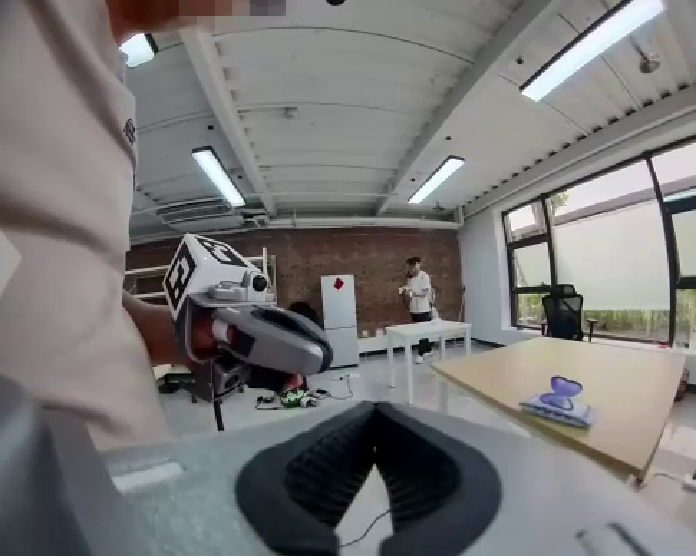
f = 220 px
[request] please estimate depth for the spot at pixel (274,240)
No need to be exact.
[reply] 4.1 m
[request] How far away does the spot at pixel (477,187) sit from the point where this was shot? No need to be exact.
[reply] 3.4 m
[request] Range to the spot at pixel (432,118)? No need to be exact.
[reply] 1.9 m
